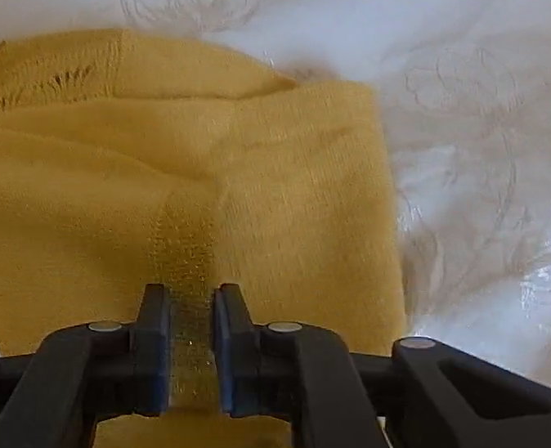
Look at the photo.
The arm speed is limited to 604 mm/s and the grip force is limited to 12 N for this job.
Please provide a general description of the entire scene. A mustard-yellow fabric item lies folded on a white surface with a faint floral design. Black gripper parts extend into the lower portion of the view, with two fingertips positioned over the fabric.
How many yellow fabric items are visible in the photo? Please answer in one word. One
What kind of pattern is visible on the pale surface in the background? Faint floral outlines
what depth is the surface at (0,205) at The surface at (0,205) sits about 17.3 cm away.
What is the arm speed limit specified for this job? 604 mm/s
